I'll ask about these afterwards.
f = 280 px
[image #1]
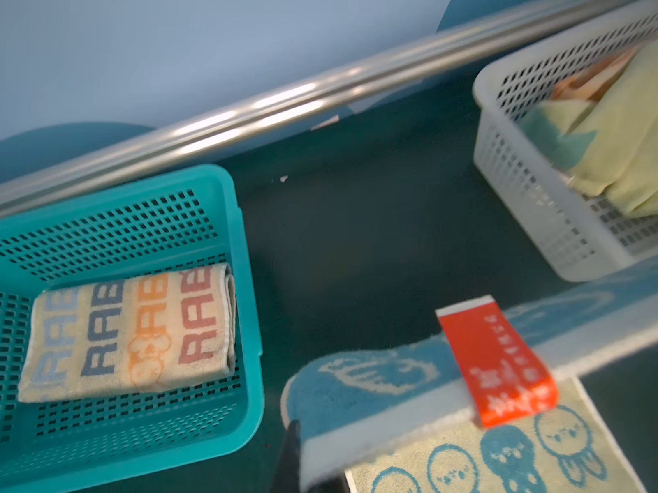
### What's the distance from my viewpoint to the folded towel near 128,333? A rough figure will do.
Approx. 12in.

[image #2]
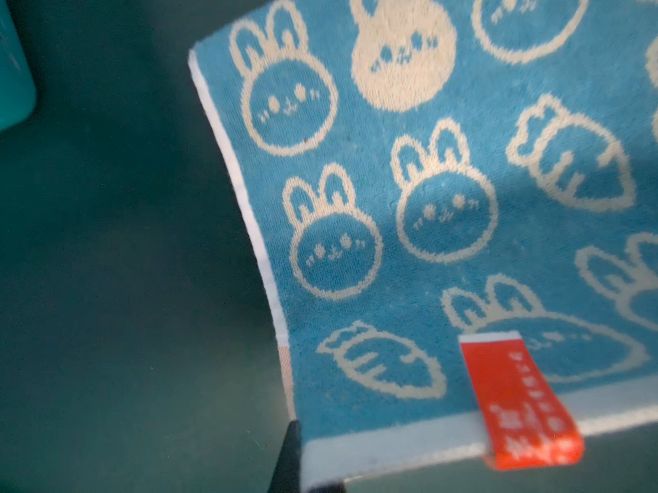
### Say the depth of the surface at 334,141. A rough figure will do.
Approx. 6in.

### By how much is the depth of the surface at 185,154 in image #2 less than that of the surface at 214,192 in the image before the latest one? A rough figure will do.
6in.

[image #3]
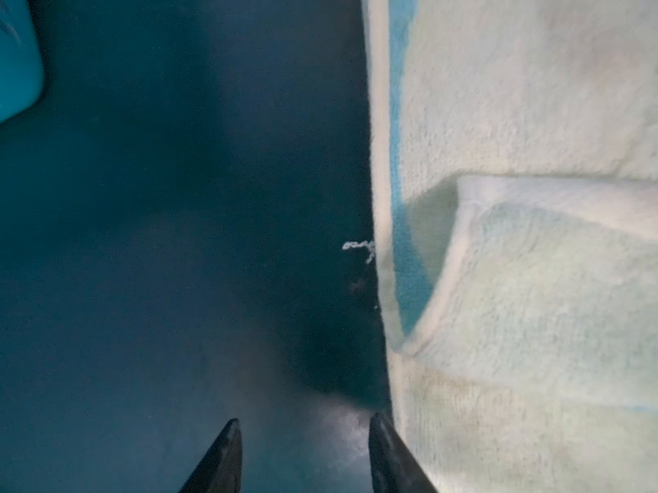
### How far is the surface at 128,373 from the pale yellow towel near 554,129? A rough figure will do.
Approx. 8in.

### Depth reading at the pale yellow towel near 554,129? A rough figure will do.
Approx. 4in.

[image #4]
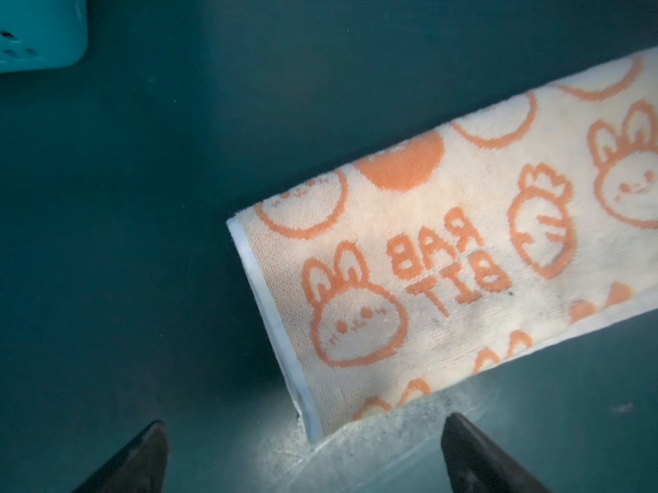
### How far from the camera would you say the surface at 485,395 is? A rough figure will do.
Approx. 7in.

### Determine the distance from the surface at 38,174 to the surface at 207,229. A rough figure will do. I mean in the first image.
Approx. 8in.

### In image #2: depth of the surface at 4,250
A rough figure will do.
Approx. 6in.

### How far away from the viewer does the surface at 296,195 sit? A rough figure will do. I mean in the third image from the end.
Approx. 6in.

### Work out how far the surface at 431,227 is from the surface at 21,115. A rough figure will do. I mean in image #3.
Approx. 8in.

